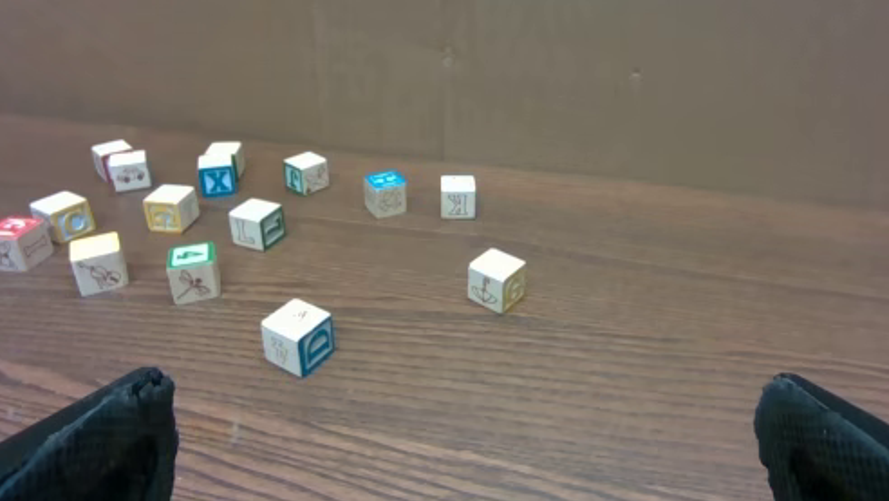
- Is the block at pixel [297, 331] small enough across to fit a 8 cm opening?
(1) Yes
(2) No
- 1
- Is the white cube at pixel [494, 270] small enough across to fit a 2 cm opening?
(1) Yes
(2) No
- 2
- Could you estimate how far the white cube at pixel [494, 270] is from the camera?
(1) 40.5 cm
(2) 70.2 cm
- 1
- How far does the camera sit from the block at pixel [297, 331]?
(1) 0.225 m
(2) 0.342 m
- 2
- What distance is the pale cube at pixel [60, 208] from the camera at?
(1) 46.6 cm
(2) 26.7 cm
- 1
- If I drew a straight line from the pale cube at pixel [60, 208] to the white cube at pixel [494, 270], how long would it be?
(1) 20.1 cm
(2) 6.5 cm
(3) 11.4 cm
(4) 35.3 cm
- 4
